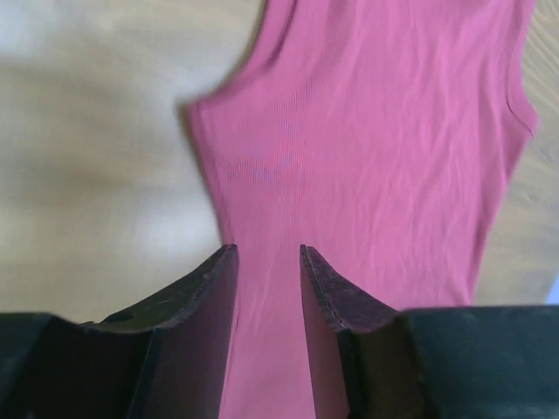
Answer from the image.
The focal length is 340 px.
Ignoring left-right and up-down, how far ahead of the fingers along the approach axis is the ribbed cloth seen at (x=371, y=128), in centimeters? About 13.1cm, forward only.
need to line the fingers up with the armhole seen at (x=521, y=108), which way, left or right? Right, that's it.
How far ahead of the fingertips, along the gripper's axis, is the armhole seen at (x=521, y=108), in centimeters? 23.6cm ahead.
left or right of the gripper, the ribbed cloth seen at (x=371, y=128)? Right.
